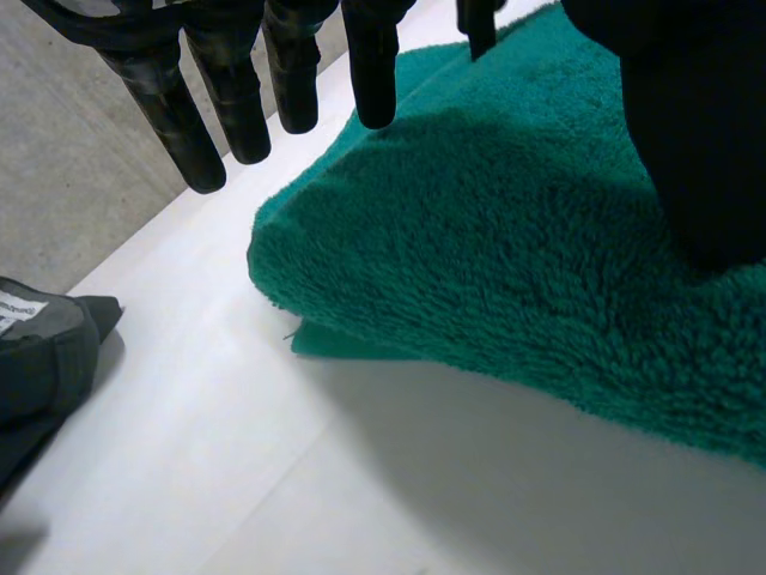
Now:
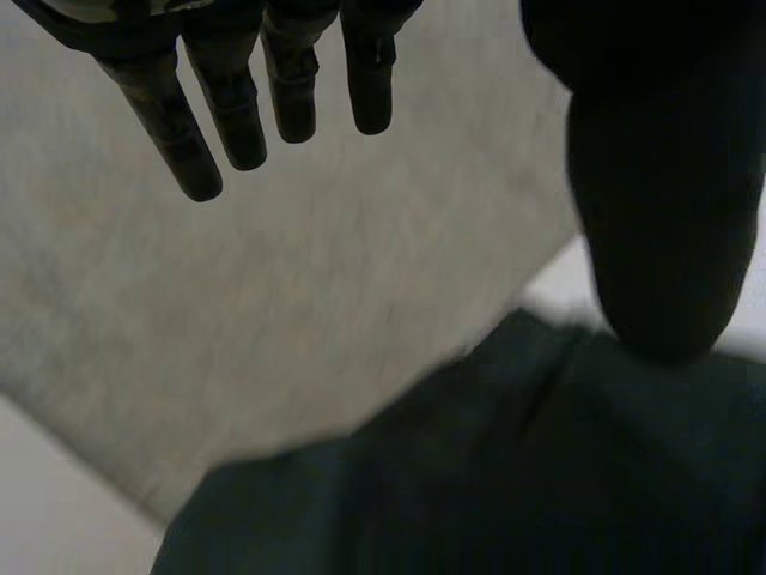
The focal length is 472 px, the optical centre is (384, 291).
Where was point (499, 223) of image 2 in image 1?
[103, 159]
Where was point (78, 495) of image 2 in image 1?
out of view
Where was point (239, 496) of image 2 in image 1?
out of view
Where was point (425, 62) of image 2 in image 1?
out of view
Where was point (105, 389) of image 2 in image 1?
out of view
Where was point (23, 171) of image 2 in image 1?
out of view
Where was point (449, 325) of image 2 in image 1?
[48, 268]
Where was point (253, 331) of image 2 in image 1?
out of view
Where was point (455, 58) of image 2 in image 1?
out of view
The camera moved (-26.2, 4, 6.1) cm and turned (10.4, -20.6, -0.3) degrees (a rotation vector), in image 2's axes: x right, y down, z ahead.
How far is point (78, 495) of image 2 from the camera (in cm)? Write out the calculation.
Same point in image 1: out of view, so can't triangulate
Depth ≈ 45.4 cm
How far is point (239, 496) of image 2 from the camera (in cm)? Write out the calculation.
Same point in image 1: out of view, so can't triangulate
Depth ≈ 26.2 cm
